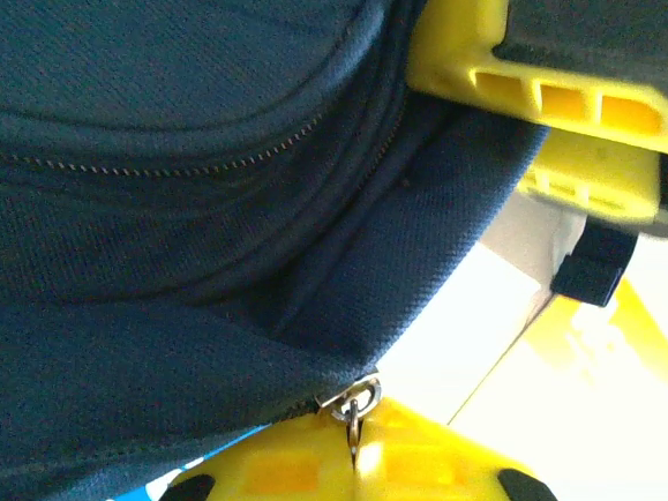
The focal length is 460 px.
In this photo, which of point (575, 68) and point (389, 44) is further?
point (389, 44)

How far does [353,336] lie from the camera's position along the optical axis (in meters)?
0.084

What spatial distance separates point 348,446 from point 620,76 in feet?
0.220

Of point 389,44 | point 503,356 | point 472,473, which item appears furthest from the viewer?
point 503,356

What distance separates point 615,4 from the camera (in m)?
0.062

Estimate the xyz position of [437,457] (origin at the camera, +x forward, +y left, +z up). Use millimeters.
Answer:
(71, -16, -33)

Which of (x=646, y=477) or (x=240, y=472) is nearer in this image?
(x=240, y=472)

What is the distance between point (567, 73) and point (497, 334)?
134 millimetres

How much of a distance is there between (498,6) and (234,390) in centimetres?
7.4

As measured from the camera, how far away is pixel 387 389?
164 mm

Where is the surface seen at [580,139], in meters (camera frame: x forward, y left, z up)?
(0.106, -0.059, 0.027)

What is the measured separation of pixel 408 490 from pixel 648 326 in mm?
207

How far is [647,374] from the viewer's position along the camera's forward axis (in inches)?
8.36

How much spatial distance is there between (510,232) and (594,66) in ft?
0.412

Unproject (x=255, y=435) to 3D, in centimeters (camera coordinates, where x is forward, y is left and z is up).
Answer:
(7.6, 1.3, -3.1)

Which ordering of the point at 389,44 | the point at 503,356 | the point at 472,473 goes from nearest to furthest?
the point at 472,473, the point at 389,44, the point at 503,356

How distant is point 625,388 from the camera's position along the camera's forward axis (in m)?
0.207

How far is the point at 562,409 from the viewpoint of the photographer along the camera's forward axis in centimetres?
19.4

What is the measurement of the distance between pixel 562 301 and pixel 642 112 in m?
0.141

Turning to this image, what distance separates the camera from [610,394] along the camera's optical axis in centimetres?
20.4

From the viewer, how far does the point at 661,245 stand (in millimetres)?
213

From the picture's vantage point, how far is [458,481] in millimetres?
65
